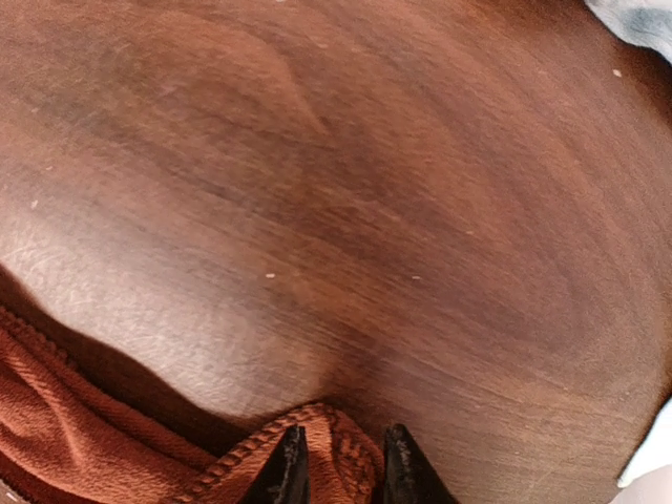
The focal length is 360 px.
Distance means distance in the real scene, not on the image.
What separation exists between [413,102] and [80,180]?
9.1cm

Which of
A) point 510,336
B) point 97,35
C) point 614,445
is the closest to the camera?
point 97,35

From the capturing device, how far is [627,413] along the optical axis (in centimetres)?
12.6

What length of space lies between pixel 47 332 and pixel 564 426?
0.206 m

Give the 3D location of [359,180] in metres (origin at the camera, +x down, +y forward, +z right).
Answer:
(-0.017, 0.085, 0.004)

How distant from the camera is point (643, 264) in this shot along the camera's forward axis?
3.93 inches

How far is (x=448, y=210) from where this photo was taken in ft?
0.292

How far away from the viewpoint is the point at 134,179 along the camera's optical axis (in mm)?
80

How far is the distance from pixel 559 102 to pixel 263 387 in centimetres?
12.1

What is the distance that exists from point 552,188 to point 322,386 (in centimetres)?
9.0

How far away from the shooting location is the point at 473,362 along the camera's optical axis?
10.4cm

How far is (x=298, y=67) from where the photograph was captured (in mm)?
76

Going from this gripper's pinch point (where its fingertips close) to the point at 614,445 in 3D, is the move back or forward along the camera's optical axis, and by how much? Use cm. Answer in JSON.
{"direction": "forward", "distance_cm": 4.1}

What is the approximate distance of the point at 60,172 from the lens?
0.254ft

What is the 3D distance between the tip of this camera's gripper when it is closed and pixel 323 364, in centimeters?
2.3

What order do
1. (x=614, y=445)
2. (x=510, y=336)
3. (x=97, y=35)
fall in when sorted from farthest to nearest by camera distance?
(x=614, y=445)
(x=510, y=336)
(x=97, y=35)

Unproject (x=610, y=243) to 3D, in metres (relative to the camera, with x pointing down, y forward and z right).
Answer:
(-0.002, 0.096, 0.090)

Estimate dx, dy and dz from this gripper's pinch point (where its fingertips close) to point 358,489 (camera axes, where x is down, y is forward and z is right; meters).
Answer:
(0.012, -0.008, 0.003)

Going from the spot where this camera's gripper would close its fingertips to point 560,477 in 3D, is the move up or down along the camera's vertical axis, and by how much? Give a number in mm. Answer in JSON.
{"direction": "down", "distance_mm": 64}

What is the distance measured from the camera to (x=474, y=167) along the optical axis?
3.39 inches

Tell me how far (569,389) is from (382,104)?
12.5cm

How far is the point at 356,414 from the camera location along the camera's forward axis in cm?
10.6

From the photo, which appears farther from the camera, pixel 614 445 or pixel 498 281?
pixel 614 445

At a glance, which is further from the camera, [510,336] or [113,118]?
[510,336]

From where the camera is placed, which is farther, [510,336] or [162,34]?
[510,336]

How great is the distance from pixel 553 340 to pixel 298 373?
86 millimetres

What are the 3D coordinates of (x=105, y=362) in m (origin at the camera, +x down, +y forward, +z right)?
(0.037, 0.095, -0.077)
